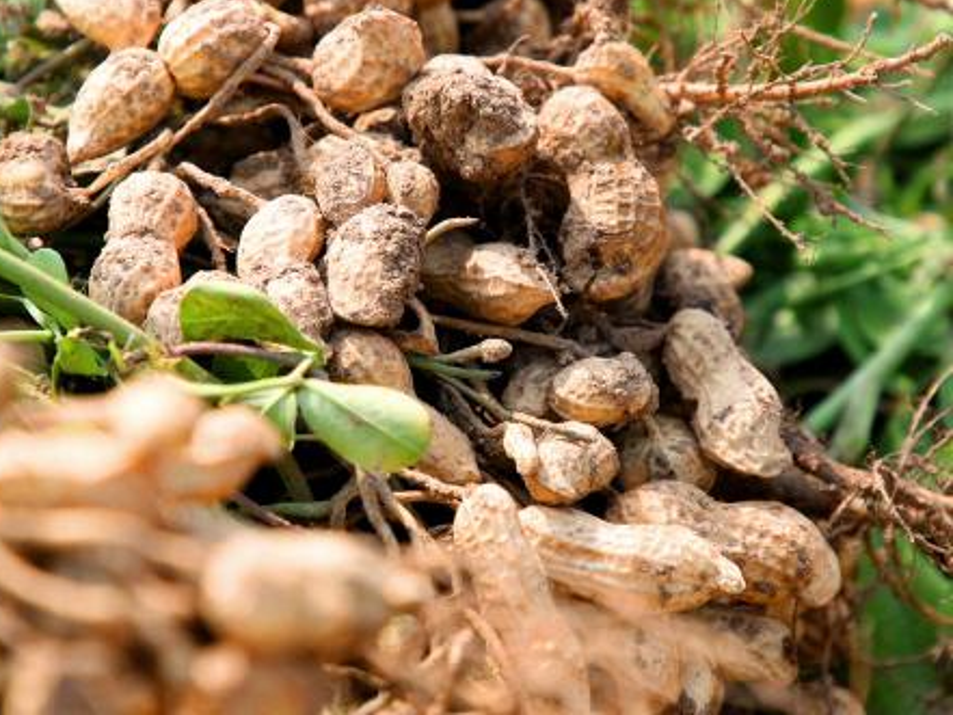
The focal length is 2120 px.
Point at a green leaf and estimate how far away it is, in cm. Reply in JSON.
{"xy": [238, 316], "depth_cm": 33.1}
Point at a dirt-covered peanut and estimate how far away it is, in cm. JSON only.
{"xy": [746, 538], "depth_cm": 35.5}
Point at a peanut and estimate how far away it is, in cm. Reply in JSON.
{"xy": [629, 562], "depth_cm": 33.8}
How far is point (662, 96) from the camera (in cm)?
38.5
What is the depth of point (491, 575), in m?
0.328
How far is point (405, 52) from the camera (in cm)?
36.8
